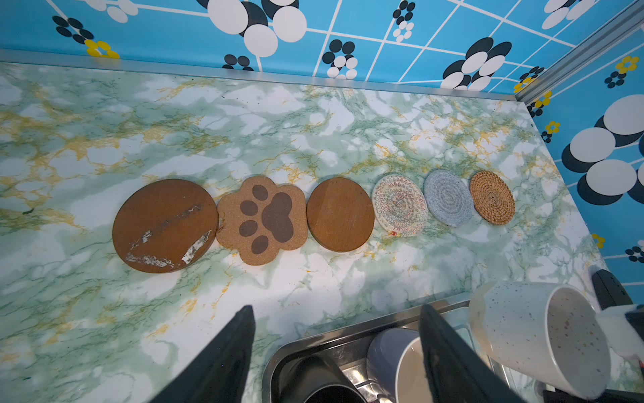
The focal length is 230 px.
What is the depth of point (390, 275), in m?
0.350
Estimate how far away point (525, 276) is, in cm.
42.2
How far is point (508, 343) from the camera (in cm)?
22.9
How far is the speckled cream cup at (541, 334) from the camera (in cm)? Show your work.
True span: about 9.3 cm
Opposite edges: (525, 374), (563, 284)
Span in the image = sqrt((563 - 525)^2 + (374 - 284)^2) = 98 px
Distance from the camera = focal length * true span / span in the image = 230 * 9.3 / 98 = 21.8 cm
